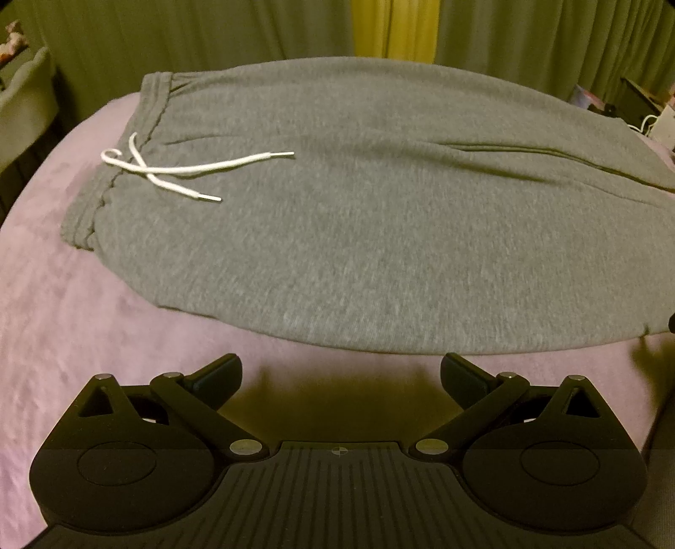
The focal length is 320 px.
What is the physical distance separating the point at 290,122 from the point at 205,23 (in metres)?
0.97

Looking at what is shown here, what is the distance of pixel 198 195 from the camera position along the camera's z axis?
25.3 centimetres

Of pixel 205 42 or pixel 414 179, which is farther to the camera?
pixel 205 42

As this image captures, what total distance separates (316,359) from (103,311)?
191mm

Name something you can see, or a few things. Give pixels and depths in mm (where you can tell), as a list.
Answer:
- white drawstring (177,170): 268 mm
- purple bed cover (63,330)

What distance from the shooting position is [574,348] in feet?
0.65

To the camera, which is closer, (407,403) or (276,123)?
(407,403)

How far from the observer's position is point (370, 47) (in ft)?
2.98

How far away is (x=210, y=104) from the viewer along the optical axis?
13.39 inches

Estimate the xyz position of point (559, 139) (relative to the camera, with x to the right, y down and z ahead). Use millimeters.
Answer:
(249, -156, 276)

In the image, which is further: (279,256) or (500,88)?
(500,88)

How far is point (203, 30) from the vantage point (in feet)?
2.63

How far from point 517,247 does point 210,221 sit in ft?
0.83

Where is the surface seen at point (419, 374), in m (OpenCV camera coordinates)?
(0.049, 0.062, 0.190)

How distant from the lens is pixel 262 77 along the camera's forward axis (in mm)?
371

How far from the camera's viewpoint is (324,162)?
0.27 meters

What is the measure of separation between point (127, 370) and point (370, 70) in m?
0.45

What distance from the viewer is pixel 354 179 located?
0.26 m
